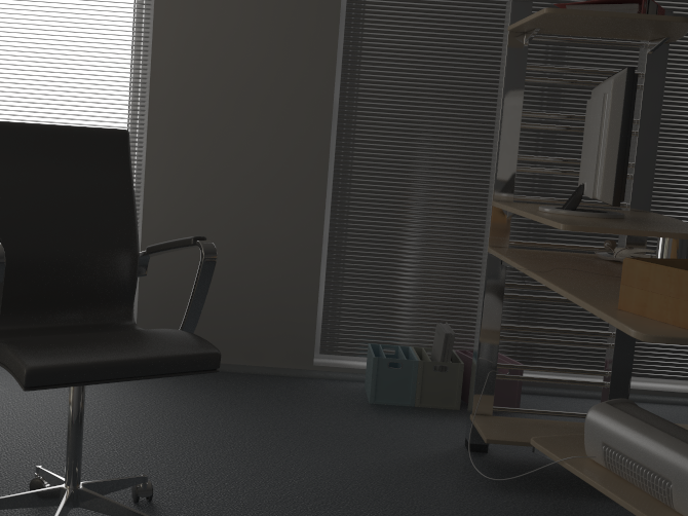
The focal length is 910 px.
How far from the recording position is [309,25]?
12.7 ft

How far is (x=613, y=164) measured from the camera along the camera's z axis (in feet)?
8.25

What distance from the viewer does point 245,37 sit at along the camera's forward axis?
387 cm

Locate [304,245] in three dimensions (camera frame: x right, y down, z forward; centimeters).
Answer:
(-17, -6, 401)

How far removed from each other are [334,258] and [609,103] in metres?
1.81

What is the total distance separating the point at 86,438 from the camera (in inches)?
120

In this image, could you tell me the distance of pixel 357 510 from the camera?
2.67 metres

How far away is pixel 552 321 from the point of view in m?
4.19

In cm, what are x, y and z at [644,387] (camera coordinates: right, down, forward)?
(134, 58, 423)

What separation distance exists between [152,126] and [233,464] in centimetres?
163

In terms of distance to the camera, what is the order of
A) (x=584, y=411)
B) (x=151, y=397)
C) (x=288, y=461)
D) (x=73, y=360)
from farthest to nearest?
(x=584, y=411), (x=151, y=397), (x=288, y=461), (x=73, y=360)

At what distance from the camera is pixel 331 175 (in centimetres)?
411

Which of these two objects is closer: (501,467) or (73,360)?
(73,360)

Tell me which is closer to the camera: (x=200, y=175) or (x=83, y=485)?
(x=83, y=485)

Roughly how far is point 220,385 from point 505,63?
1745 mm

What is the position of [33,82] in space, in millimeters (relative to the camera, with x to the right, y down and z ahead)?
(-1408, -794, 4019)

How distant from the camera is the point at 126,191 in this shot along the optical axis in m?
2.55

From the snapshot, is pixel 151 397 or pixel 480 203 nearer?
pixel 151 397

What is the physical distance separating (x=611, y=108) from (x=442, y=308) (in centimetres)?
178

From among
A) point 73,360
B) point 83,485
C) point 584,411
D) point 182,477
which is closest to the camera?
point 73,360

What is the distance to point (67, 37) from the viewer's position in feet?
13.1

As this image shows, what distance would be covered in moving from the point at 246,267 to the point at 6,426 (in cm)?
130

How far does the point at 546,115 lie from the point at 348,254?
1240mm
